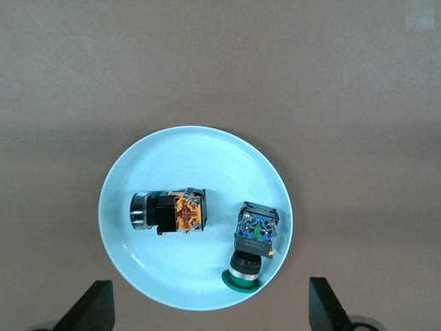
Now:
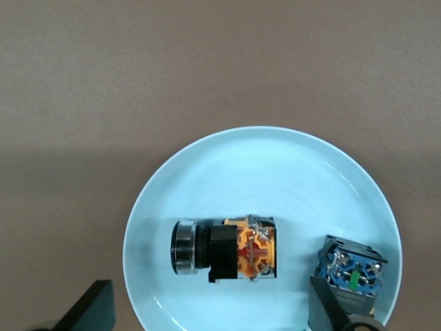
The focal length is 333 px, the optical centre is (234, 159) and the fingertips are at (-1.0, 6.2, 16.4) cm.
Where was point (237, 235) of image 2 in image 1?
[174, 202]
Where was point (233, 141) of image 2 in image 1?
[174, 136]
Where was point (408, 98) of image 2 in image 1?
[300, 103]
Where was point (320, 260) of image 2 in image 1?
[238, 219]
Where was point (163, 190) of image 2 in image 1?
[126, 171]
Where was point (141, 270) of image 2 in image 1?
[112, 227]
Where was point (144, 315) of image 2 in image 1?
[116, 258]
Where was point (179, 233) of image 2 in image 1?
[135, 202]
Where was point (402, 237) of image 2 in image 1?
[293, 202]
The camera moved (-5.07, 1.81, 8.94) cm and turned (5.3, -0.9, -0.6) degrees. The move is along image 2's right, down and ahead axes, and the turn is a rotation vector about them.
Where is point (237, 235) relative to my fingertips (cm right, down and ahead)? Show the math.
Same point in image 1: (174, 202)
Lens distortion: small
Without the rotation = (174, 202) rotated by (-5.3, 0.9, 0.6) degrees = (178, 233)
Disparity in x = 178 - 237 = -59 px
Pixels from centre = 178 - 234 = -56 px
Depth = (focal length * move right - pixels from centre * move ahead) / disparity = (333 * (-5.07) - (-56) * 8.94) / (-59) = (-1688.31 - (-500.64)) / (-59) = -1187.67 / (-59) = 20.1 cm
Right of the camera = (x - centre x) * depth / focal length = (237 - 234) * 20.1 / 333 = 0.2 cm
Down from the camera = (y - centre y) * depth / focal length = (235 - 159) * 20.1 / 333 = 4.6 cm
From the fingertips = (right, down, depth) - fingertips = (0.2, 4.6, 20.1) - (-1.0, 6.2, 16.4) = (1.2, -1.6, 3.7) cm
If I closed now, would that point be between the fingertips? no
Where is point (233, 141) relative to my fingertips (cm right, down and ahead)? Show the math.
Same point in image 1: (174, 136)
Lens distortion: small
Without the rotation = (174, 136) rotated by (-5.3, 0.9, 0.6) degrees = (180, 166)
Disparity in x = 180 - 233 = -53 px
Pixels from centre = 180 - 234 = -54 px
Depth = (focal length * move right - pixels from centre * move ahead) / disparity = (333 * (-5.07) - (-54) * 8.94) / (-53) = (-1688.31 - (-482.76)) / (-53) = -1205.55 / (-53) = 22.7 cm
Right of the camera = (x - centre x) * depth / focal length = (233 - 234) * 22.7 / 333 = -0.1 cm
Down from the camera = (y - centre y) * depth / focal length = (141 - 159) * 22.7 / 333 = -1.2 cm
From the fingertips = (right, down, depth) - fingertips = (-0.1, -1.2, 22.7) - (-1.0, 6.2, 16.4) = (0.9, -7.4, 6.3) cm
If I closed now, would that point be between the fingertips? no
